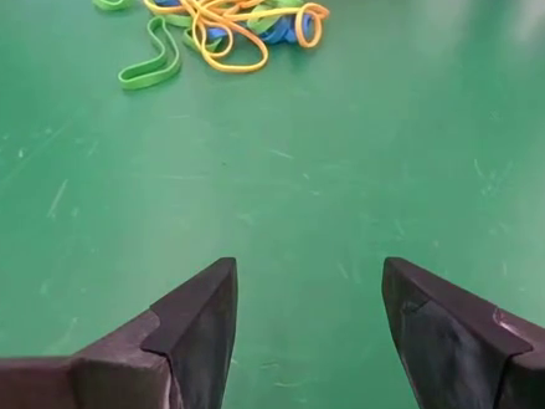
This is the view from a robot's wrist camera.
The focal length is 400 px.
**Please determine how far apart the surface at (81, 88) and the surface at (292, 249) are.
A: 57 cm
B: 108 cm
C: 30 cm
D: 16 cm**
D

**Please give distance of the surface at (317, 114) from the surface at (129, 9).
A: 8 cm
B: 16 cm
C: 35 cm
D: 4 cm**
B

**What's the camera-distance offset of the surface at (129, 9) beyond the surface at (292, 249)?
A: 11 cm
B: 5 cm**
A

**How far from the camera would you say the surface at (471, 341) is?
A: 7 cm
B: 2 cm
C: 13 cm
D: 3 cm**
A

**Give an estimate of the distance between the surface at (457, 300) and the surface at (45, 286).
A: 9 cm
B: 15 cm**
B

